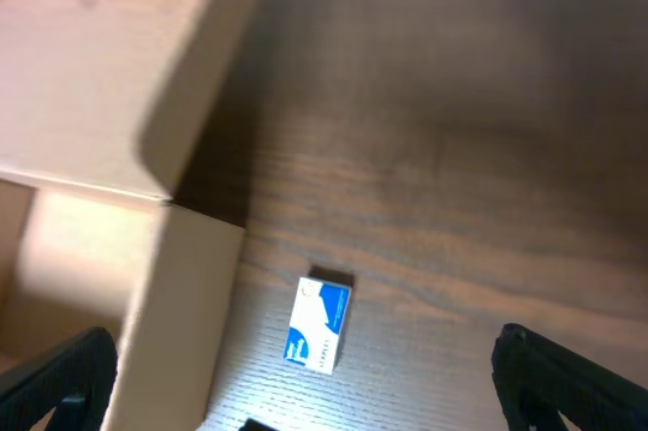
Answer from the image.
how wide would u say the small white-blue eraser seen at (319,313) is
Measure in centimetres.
Around 3.0 centimetres across.
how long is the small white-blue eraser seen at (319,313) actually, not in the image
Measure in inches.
2.0 inches, roughly.
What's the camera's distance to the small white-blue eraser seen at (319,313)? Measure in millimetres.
It's about 233 millimetres away.
